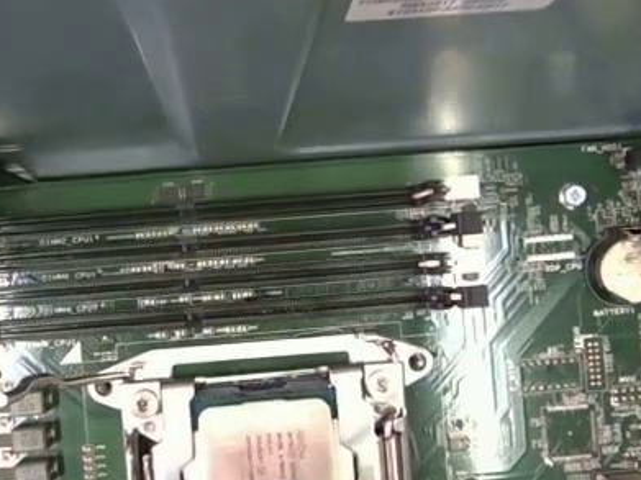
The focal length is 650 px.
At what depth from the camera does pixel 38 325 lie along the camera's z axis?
18.4cm

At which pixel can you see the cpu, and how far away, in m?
(264,462), 0.183 m

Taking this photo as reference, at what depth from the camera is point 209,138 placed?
6.43 inches

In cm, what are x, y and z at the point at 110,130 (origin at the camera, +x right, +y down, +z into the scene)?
(-4.9, -2.6, 14.9)

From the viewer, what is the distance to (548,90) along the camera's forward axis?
15.2 centimetres

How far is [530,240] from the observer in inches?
8.14

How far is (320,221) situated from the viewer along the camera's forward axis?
0.197 meters

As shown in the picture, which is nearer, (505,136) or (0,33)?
(0,33)

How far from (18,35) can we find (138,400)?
0.120 meters

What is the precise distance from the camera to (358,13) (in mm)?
96

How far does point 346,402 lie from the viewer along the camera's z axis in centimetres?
18.8

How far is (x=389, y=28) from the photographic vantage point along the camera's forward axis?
0.338 ft

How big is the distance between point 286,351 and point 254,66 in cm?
10.0

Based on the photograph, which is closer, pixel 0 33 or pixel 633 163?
pixel 0 33

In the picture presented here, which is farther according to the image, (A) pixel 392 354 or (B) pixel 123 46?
(A) pixel 392 354

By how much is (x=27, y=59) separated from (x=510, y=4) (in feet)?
0.242

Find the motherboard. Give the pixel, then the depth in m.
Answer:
[551, 410], 0.205 m

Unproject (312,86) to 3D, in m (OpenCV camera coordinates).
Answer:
(-0.002, -0.030, 0.129)
